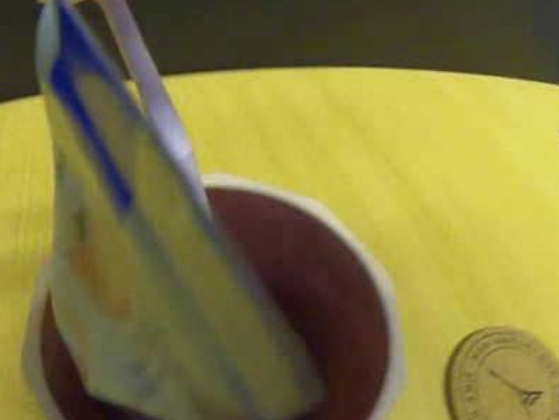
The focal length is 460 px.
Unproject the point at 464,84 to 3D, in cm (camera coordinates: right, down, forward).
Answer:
(20.3, -16.0, 45.4)

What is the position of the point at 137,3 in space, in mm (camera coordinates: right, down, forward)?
(-94, -174, 288)

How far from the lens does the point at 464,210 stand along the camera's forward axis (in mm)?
318

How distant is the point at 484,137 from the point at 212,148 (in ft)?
0.833

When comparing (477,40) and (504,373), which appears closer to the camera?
(504,373)

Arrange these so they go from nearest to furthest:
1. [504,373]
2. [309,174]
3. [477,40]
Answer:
[504,373]
[309,174]
[477,40]

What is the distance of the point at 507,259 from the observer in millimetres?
288

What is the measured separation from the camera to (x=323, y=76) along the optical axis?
405 mm

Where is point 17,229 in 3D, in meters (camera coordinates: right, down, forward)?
(-0.148, 0.008, 0.229)

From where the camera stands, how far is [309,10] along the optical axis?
1.155ft

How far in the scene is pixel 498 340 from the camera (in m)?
0.236

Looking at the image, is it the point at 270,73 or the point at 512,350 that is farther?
the point at 270,73

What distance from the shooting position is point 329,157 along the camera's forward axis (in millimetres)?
325

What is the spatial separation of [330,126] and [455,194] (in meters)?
0.112

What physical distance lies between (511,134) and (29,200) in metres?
0.424

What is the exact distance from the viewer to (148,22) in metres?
0.307

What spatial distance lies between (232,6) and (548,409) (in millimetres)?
374

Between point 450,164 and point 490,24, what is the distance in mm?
207

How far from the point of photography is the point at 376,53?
0.414 m

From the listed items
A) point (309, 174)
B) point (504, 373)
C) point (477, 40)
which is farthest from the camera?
point (477, 40)

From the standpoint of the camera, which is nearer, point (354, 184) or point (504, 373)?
point (504, 373)

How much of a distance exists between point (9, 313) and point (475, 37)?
19.32 inches

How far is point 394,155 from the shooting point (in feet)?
1.119
